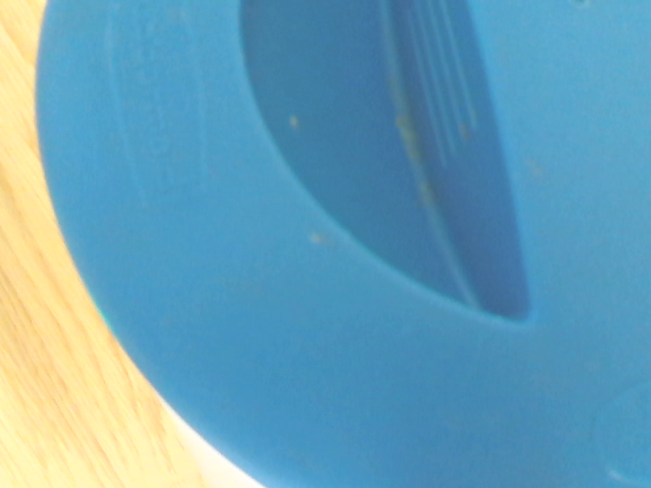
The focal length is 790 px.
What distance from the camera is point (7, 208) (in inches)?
14.24

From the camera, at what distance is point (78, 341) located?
0.37 meters

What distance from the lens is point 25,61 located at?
14.00 inches

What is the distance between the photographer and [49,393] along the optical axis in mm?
371

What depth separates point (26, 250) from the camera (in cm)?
36.4

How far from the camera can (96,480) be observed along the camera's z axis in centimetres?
37.6

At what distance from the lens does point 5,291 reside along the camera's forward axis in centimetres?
36.6
